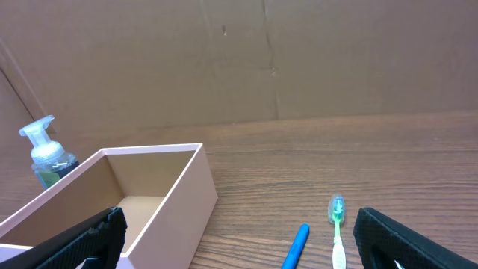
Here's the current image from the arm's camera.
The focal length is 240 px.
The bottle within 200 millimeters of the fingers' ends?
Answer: No.
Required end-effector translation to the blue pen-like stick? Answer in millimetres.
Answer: Right: 67 millimeters, down: 163 millimeters and forward: 122 millimeters.
